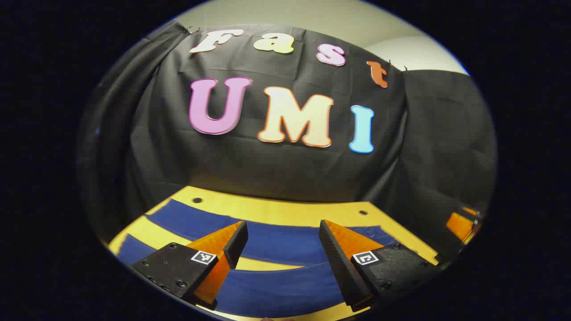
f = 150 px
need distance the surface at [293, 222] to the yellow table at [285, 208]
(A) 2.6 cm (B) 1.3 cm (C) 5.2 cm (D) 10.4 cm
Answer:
D
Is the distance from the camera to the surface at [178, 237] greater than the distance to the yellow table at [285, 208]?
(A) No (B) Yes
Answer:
A
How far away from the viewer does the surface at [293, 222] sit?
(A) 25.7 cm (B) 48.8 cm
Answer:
B
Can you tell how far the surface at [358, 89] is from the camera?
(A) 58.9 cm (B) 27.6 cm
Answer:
A
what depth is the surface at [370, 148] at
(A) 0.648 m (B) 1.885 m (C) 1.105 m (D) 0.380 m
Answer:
A
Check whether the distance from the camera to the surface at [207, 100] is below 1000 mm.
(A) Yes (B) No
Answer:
A
